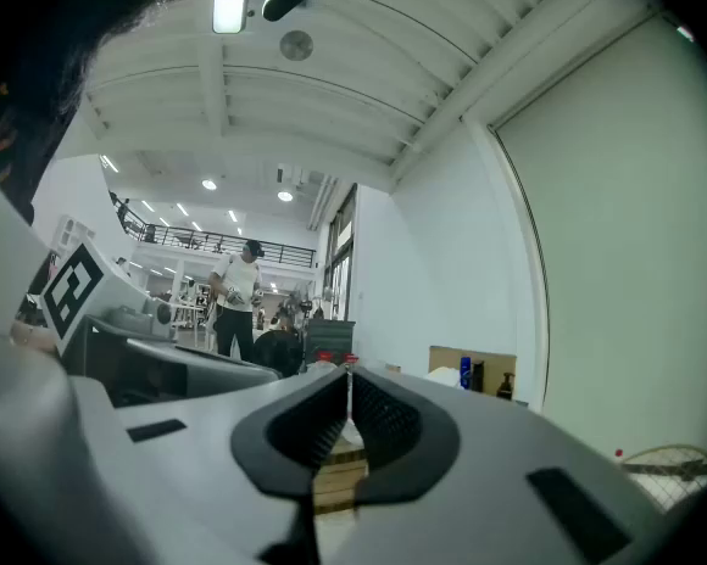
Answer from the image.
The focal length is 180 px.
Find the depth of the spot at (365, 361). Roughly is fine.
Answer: 1.7 meters
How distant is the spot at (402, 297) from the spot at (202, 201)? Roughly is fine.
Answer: 7.2 meters
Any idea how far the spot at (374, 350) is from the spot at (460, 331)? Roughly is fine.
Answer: 1.1 meters
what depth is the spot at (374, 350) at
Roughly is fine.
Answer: 1.9 meters
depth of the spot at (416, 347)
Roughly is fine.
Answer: 1.4 meters
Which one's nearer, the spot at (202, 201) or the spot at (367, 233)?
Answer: The spot at (367, 233)
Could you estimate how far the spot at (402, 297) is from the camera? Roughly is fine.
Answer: 1.6 meters
